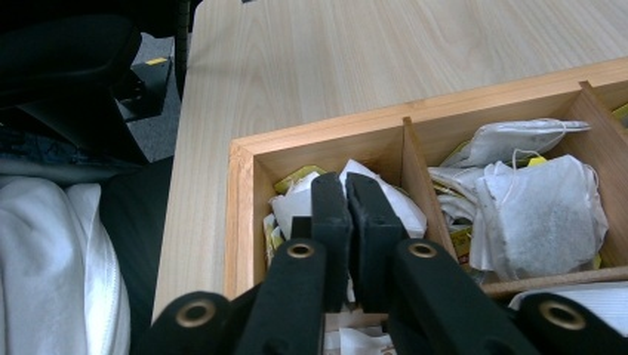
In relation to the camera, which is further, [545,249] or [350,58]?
[350,58]

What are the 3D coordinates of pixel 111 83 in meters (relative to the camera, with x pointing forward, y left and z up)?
(0.282, 0.178, 0.083)

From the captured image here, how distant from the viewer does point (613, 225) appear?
0.120 meters

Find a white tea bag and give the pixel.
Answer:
(388,197)

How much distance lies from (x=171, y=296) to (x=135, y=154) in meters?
0.266

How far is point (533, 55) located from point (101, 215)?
0.376 m

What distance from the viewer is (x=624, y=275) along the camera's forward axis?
96 mm

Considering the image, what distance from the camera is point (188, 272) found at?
0.202 metres

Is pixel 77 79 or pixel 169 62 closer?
pixel 77 79

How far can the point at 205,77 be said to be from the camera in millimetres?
295

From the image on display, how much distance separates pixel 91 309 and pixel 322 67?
0.254 metres

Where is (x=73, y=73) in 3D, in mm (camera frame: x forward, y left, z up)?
(269, 203, 88)

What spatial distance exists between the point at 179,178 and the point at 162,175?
88 millimetres

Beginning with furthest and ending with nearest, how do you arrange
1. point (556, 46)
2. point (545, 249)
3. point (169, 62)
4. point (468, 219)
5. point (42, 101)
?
point (169, 62), point (42, 101), point (556, 46), point (468, 219), point (545, 249)

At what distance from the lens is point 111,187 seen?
310 mm

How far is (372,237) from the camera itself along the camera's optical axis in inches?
2.98

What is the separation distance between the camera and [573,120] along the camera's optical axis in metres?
0.130

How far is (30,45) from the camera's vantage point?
29.7cm
